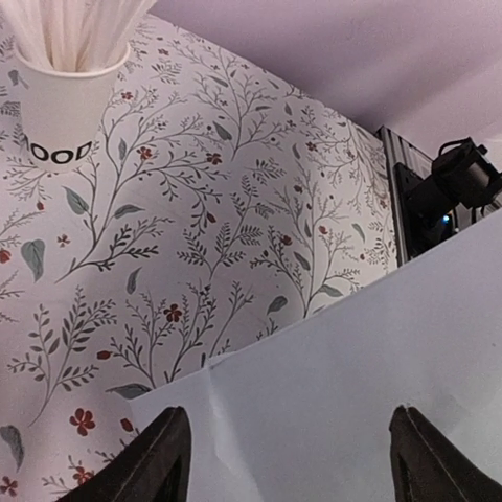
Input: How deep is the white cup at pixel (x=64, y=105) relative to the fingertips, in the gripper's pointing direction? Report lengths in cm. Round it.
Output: 16 centimeters
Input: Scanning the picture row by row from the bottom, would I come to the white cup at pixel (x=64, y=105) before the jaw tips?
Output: no
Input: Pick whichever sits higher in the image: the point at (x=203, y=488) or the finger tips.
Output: the finger tips
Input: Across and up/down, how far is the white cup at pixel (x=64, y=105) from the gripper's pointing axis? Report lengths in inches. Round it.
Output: left 6 inches, then up 4 inches
